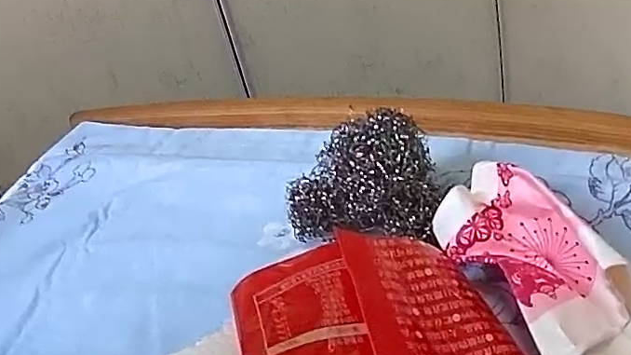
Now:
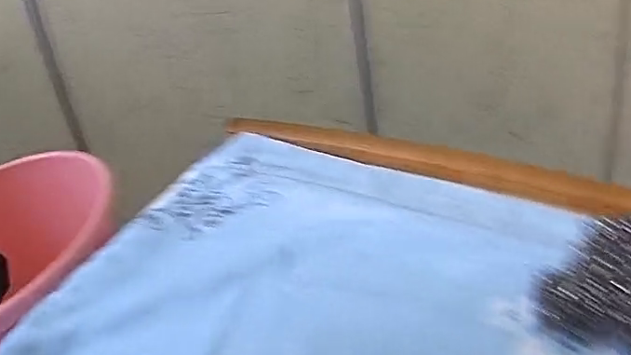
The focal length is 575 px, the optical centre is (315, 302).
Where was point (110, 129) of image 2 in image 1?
[8, 151]
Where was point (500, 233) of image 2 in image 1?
[285, 163]
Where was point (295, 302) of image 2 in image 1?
[97, 257]
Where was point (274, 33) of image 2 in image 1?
[141, 31]
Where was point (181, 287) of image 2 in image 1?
[11, 263]
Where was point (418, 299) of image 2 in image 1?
[199, 235]
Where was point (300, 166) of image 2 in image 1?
[121, 142]
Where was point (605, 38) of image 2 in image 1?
out of view
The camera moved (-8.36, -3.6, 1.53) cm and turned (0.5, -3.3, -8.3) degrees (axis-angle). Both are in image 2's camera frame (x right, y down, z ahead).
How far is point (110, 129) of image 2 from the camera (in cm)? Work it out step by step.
In image 1: (8, 151)
Lens distortion: too large to triangulate
Depth ≈ 72.0 cm
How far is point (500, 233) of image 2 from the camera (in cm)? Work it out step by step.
In image 1: (285, 163)
Lens distortion: too large to triangulate
Depth ≈ 28.5 cm
